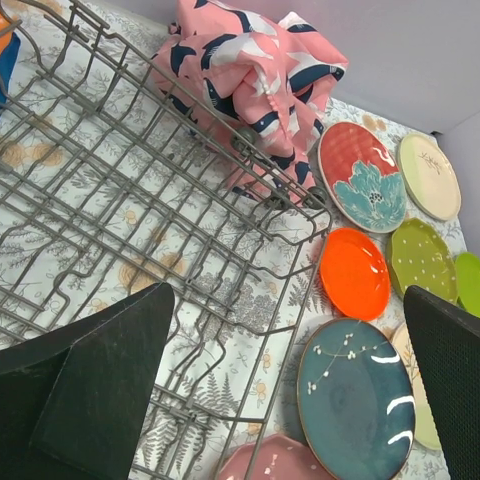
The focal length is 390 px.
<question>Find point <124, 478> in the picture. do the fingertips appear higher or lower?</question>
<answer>higher</answer>
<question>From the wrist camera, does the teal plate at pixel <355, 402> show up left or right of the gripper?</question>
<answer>right</answer>
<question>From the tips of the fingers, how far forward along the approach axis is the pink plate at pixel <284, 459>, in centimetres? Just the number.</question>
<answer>1.5</answer>
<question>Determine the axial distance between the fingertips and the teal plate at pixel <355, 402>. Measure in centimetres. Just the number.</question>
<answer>9.5</answer>
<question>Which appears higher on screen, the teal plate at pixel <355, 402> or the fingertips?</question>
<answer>the fingertips</answer>
